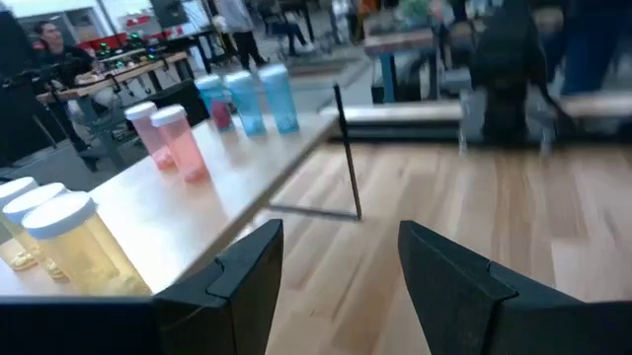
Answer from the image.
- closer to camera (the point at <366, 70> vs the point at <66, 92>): point at <66, 92>
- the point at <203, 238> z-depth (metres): 0.2
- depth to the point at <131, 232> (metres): 0.2
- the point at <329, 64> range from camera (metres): 4.6
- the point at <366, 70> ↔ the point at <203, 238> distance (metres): 4.0
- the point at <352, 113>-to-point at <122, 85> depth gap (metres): 2.3
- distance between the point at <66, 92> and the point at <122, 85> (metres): 0.5
